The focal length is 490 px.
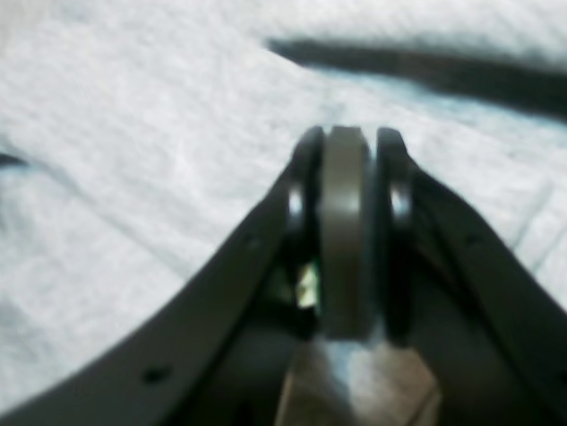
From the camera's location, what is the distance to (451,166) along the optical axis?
108 mm

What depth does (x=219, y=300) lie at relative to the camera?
7.2 centimetres

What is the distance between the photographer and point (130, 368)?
62 mm

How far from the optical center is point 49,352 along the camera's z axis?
0.152 metres

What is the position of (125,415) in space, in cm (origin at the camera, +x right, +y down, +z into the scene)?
(-1.6, 2.1, 5.4)

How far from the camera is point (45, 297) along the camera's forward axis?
0.155 m

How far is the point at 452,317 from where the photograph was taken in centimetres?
7.3

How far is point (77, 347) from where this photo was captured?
0.148m

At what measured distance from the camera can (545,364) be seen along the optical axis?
0.175 ft

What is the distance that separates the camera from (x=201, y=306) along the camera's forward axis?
0.072 meters

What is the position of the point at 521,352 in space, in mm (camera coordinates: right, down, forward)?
(29, 17, 56)
